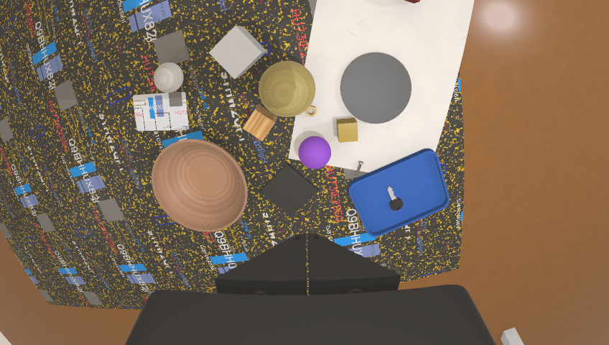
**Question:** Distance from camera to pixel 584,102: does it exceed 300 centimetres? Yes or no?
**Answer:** no

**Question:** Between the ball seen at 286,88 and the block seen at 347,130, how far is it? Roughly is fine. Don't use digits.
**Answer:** ten centimetres

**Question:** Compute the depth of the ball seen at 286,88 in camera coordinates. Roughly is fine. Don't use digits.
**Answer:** thirty-two centimetres

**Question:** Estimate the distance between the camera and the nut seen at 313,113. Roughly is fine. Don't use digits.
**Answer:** forty centimetres

